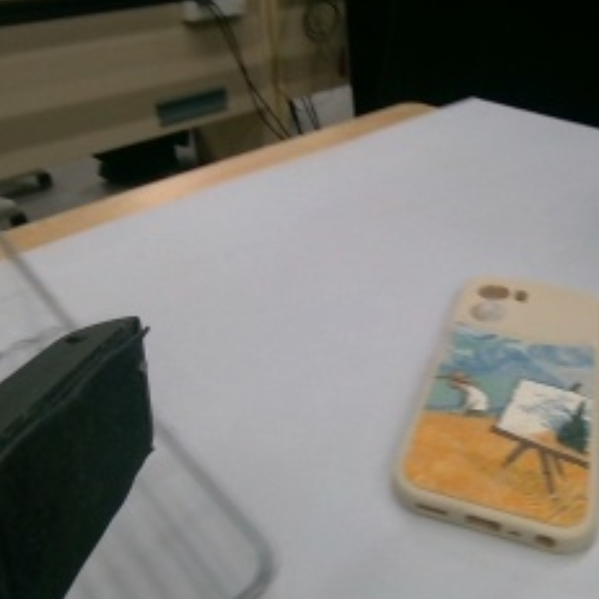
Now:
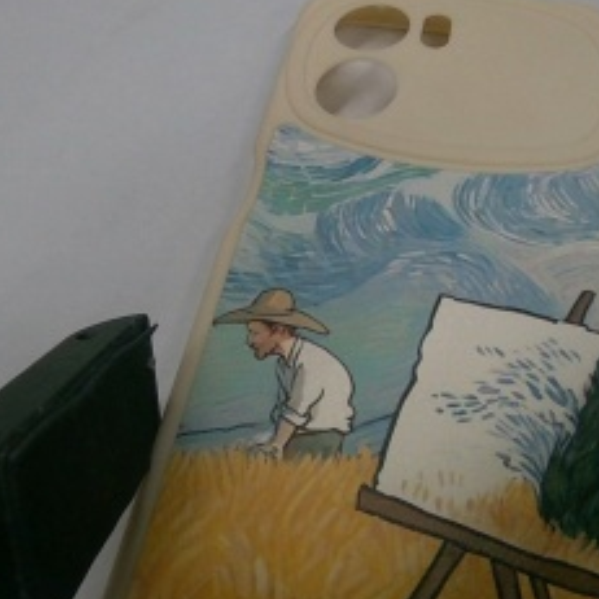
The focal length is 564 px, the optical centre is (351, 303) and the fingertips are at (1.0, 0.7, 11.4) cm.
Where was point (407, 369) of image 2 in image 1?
[508, 396]
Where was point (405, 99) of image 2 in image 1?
[509, 317]
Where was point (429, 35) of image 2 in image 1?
[518, 296]
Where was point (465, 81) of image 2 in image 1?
[533, 314]
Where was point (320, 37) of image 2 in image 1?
[471, 294]
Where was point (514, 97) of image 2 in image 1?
[553, 321]
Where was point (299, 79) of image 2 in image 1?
[464, 307]
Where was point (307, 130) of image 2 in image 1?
[468, 324]
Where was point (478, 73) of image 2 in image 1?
[539, 311]
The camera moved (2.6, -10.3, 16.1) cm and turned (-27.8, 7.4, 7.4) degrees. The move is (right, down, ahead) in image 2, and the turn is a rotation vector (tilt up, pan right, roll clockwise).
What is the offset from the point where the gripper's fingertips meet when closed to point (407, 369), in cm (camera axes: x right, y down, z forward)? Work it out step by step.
In image 1: (508, 396)
Lens distortion: small
Corrected for the turn = (508, 396) rotated by (27.8, -7.4, -7.4) degrees = (429, 99)
Parallax in y = 99 - 369 = -270 px
Pixels from centre = 99 - 303 = -204 px
Depth = (focal length * move down - pixels from centre * move ahead) / parallax = (564 * (-10.3) - (-204) * 16.1) / (-270) = (-5809.2 - (-3284.4)) / (-270) = -2524.8 / (-270) = 9.4 cm
Right of the camera = (x - centre x) * depth / focal length = (407 - 351) * 9.4 / 564 = 0.9 cm
Down from the camera = (y - centre y) * depth / focal length = (369 - 303) * 9.4 / 564 = 1.1 cm
Offset = (right, down, depth) - fingertips = (0.9, 1.1, 9.4) - (1.0, 0.7, 11.4) = (-0.1, 0.4, -2.0) cm
Between the fingers? yes
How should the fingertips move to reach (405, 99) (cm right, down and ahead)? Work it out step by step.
In image 1: (509, 317)
Lens distortion: small
Corrected for the turn = (509, 317) rotated by (27.8, -7.4, -7.4) degrees = (427, 9)
Parallax in y = 9 - 99 = -90 px
Pixels from centre = 9 - 303 = -294 px
Depth = (focal length * move down - pixels from centre * move ahead) / parallax = (564 * (-10.3) - (-294) * 16.1) / (-90) = (-5809.2 - (-4733.4)) / (-90) = -1075.8 / (-90) = 12.0 cm
Right of the camera = (x - centre x) * depth / focal length = (405 - 351) * 12.0 / 564 = 1.1 cm
Down from the camera = (y - centre y) * depth / focal length = (99 - 303) * 12.0 / 564 = -4.3 cm
Offset = (right, down, depth) - fingertips = (1.1, -4.3, 12.0) - (1.0, 0.7, 11.4) = (0.1, -5.0, 0.6) cm
Between the fingers? no
